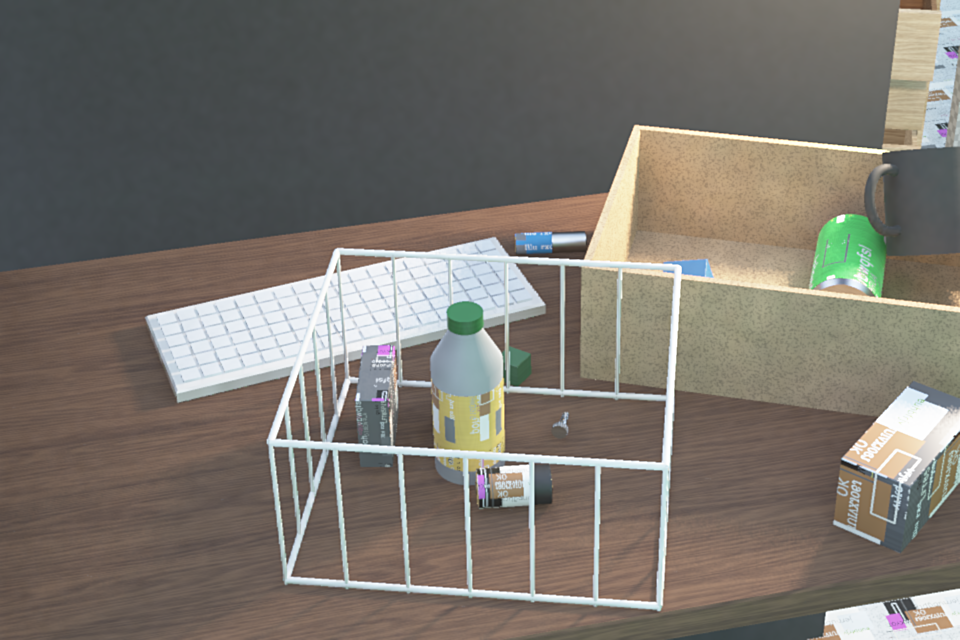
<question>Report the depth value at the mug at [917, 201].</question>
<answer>roughly 164 cm</answer>
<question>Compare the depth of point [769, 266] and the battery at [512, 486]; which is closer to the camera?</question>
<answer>the battery at [512, 486]</answer>
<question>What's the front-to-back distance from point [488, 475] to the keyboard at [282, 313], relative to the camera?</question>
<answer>roughly 23 cm</answer>
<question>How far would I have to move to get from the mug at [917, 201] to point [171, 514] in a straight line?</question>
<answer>roughly 73 cm</answer>
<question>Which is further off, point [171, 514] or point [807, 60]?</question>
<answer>point [807, 60]</answer>
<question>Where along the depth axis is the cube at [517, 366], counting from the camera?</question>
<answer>roughly 160 cm</answer>
